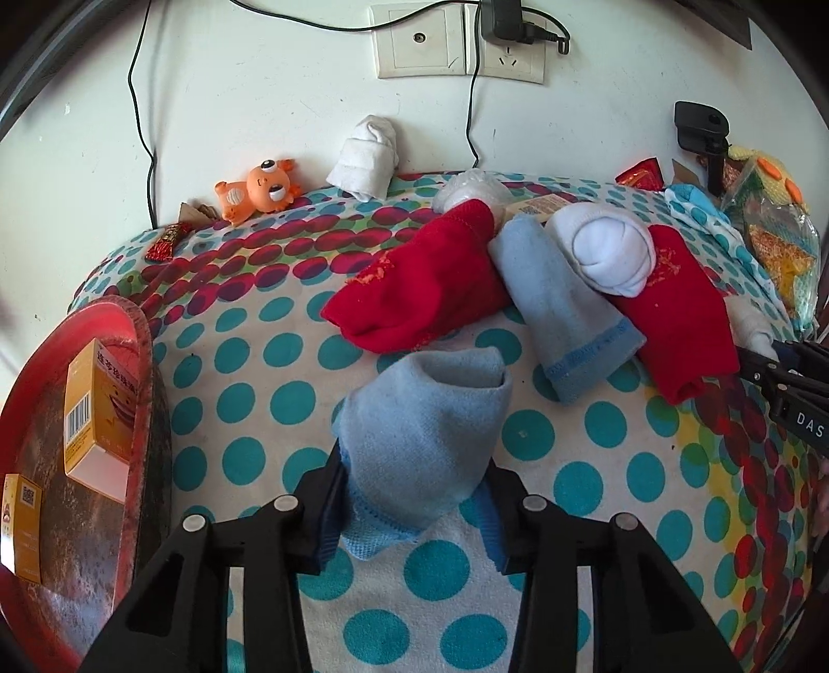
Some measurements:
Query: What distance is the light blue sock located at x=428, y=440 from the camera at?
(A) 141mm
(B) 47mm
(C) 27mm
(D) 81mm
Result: (D) 81mm
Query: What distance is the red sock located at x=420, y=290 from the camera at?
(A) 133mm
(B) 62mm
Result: (A) 133mm
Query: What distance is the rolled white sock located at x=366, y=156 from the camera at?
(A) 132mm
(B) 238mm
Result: (B) 238mm
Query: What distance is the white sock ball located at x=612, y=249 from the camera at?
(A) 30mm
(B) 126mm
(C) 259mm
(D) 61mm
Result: (B) 126mm
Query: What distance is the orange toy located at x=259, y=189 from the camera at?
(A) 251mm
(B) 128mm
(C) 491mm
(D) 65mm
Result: (A) 251mm
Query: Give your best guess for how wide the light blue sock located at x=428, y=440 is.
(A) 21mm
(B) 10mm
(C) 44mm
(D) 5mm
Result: (C) 44mm
